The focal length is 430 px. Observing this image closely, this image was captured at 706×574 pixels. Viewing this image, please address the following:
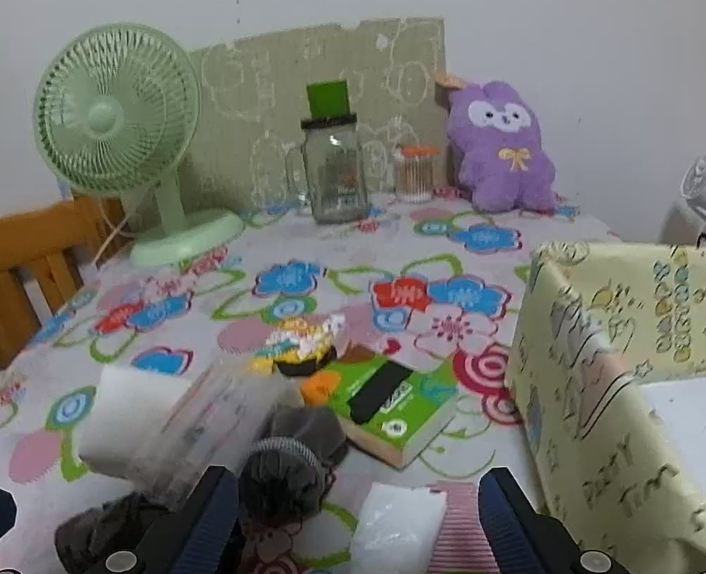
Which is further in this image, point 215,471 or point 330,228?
point 330,228

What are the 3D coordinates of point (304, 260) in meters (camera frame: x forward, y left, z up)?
(0.466, 0.052, 0.029)

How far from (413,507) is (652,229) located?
0.814m

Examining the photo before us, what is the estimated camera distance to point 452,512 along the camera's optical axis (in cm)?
17.8

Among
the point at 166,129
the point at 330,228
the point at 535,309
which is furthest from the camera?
the point at 330,228

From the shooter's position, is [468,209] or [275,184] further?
[275,184]

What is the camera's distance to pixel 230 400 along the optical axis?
0.641ft

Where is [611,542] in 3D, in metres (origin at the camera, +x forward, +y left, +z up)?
(0.095, -0.077, -0.072)

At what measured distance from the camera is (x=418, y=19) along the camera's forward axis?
569mm

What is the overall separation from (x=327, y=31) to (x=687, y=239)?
78.7cm

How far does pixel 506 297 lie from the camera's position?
349 mm

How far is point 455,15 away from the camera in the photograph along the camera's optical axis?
56.3cm

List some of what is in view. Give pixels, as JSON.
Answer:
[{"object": "clear plastic packet", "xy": [397, 532]}]

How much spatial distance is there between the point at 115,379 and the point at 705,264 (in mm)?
332

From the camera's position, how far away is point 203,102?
2.026 ft

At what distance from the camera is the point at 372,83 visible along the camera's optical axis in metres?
0.616

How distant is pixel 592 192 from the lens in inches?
26.89

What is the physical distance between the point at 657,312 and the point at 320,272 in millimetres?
309
